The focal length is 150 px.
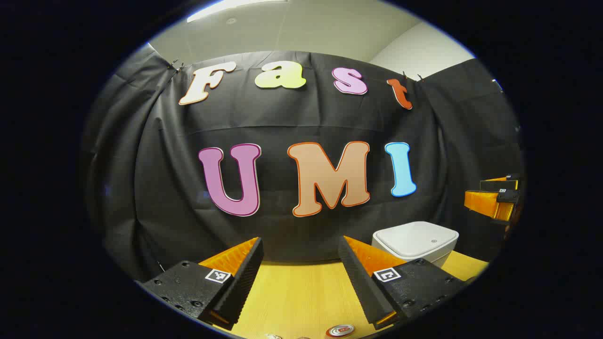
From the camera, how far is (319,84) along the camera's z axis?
62.9cm

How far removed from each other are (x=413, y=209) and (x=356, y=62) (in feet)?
3.482

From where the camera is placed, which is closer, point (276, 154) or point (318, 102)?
point (276, 154)

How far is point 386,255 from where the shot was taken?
0.091 metres

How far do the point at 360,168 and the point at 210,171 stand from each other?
58.1 cm

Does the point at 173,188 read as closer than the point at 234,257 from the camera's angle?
No

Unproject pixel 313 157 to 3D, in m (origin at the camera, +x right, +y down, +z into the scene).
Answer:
(0.042, -0.056, 0.543)

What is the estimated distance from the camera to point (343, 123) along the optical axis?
585 millimetres

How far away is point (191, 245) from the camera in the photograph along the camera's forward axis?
460 millimetres

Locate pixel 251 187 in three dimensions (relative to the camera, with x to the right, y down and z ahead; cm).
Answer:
(-16.9, 6.1, 48.6)

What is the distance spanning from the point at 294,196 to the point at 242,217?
22.0 centimetres

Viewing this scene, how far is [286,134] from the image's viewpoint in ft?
1.814

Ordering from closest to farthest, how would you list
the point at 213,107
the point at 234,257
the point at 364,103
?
the point at 234,257 < the point at 213,107 < the point at 364,103

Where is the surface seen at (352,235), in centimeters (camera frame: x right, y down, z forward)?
(21.5, 30.7, 56.4)

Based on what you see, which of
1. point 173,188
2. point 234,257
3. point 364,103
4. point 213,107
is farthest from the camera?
point 364,103

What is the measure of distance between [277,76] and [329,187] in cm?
65.6

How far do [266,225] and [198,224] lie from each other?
319mm

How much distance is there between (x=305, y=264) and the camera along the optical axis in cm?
55.8

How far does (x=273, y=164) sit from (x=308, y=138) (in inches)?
6.76

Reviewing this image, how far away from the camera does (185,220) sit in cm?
47.2

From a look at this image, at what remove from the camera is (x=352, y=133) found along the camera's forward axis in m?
0.581

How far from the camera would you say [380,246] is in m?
0.273
